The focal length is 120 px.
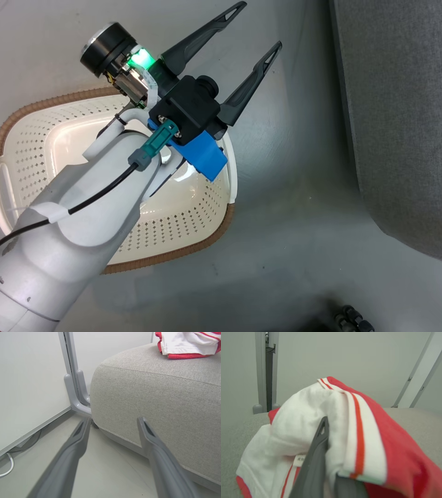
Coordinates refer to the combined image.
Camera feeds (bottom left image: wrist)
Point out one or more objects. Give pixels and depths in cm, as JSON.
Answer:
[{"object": "grey seat", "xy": [182, 407], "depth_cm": 24.6}]

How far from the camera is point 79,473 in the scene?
0.45 metres

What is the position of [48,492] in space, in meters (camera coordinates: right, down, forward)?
(-0.026, 0.032, 0.052)

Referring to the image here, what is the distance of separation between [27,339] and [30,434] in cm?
36.1

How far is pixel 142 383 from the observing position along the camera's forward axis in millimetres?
286

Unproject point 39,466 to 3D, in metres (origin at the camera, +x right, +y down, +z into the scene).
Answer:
(-0.271, 0.198, 0.481)

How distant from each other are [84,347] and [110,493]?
65.1 cm

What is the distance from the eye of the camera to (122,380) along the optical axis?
12.49 inches

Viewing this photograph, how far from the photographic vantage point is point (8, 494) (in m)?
0.40

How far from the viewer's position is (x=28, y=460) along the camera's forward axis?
506 mm

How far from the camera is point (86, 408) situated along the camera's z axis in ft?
2.17

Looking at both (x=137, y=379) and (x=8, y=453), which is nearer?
(x=137, y=379)

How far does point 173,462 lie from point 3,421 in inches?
21.27

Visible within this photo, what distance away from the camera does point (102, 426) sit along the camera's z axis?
44.8 centimetres

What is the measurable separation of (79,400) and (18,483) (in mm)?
444

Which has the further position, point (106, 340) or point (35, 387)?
point (106, 340)

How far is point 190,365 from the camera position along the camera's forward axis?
0.836 feet

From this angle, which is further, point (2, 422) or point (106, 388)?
point (2, 422)
